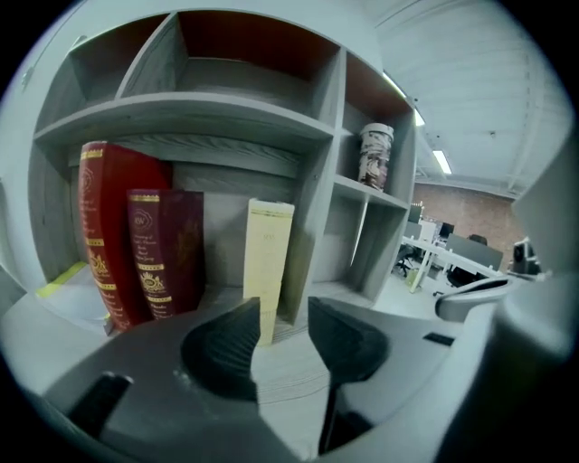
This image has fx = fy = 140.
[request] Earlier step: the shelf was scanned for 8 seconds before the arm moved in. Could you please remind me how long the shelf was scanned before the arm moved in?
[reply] 8 seconds.
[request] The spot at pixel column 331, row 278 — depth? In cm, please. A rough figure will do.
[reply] 42
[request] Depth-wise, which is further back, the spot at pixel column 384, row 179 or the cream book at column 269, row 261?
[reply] spot at pixel column 384, row 179
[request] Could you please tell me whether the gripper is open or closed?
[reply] It is open.
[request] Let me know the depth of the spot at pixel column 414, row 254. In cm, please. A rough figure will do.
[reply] 215
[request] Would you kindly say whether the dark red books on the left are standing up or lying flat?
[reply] Standing up.
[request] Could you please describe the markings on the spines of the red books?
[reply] Gold lettering, bands and emblems.
